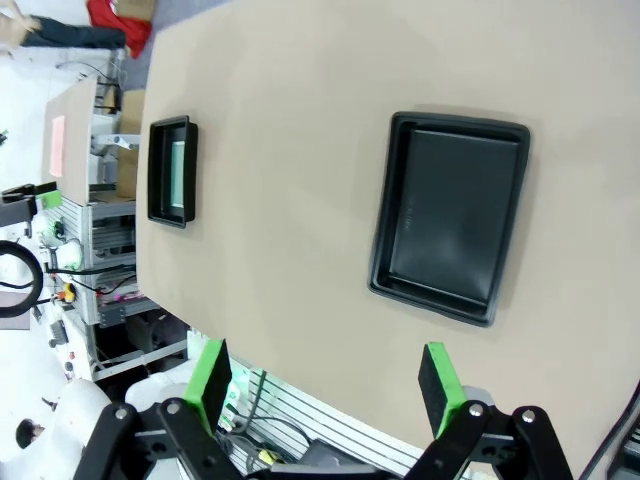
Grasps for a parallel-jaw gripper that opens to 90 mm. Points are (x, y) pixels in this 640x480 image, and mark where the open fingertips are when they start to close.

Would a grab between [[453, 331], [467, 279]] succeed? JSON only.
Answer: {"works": true}

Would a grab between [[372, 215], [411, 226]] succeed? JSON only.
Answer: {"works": true}

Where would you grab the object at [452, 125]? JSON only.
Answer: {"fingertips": [[377, 189], [414, 201]]}

